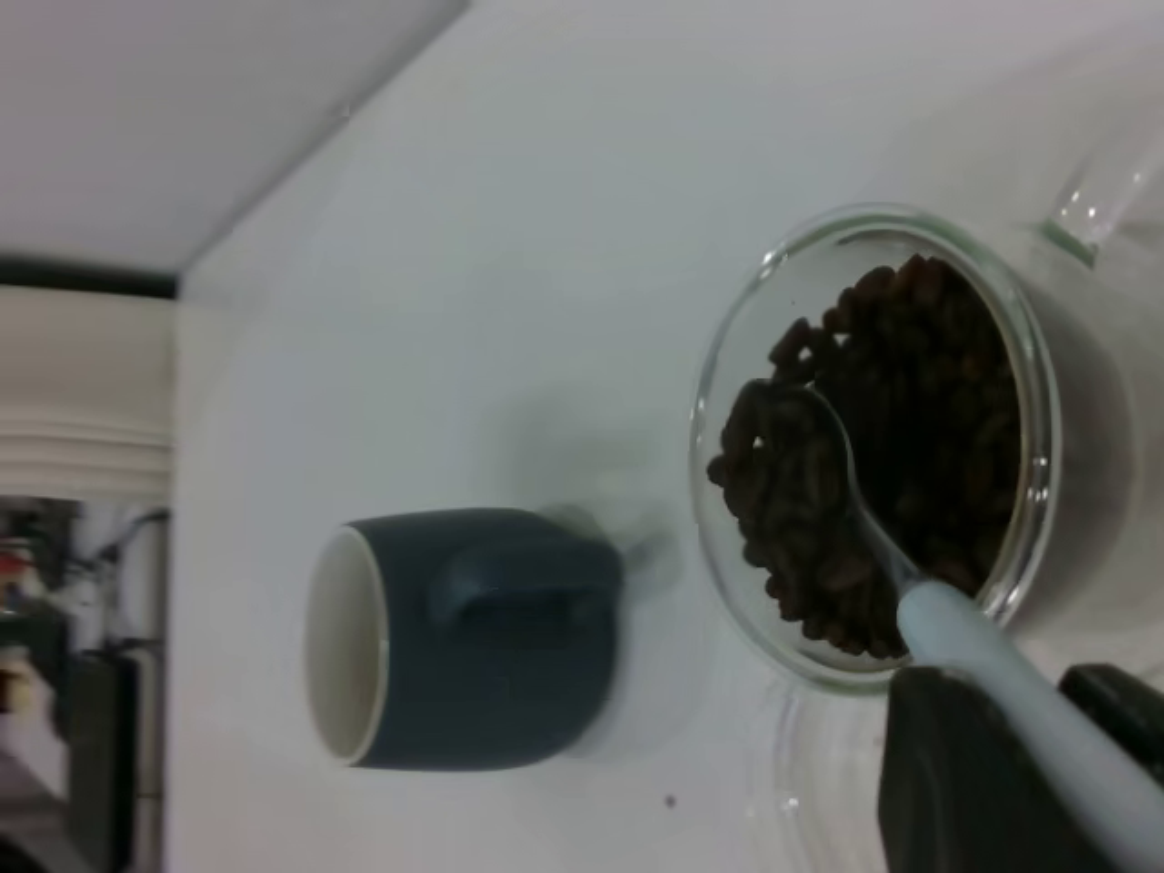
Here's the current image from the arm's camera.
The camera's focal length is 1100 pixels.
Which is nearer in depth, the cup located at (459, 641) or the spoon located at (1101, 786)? Pretty sure it's the spoon.
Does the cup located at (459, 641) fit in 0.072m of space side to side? No.
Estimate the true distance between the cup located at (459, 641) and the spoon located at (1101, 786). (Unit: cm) Approximately 25cm.
